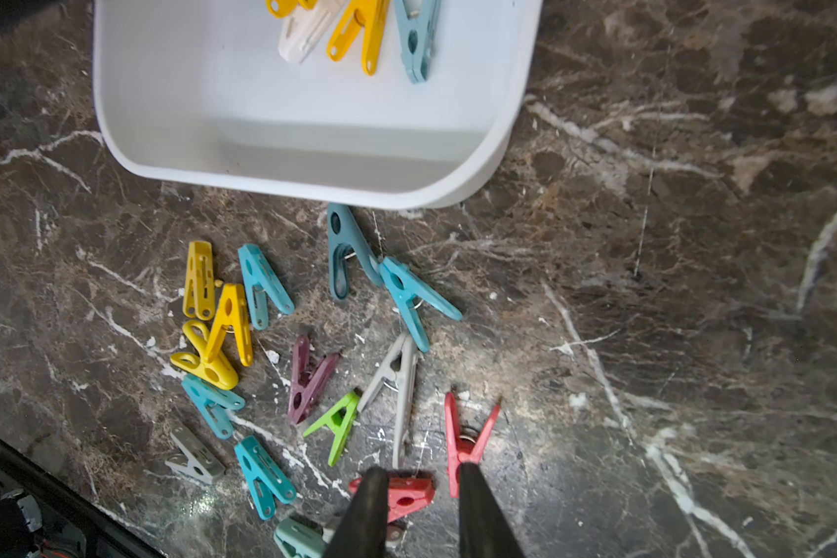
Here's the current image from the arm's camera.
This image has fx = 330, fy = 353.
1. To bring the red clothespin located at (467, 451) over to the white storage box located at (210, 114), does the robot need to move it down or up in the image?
up
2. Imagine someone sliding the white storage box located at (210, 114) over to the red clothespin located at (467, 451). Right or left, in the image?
right
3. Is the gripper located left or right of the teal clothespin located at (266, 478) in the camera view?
right
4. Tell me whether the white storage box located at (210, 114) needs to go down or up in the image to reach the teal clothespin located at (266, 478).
down
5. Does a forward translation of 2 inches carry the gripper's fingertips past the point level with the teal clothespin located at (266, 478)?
no
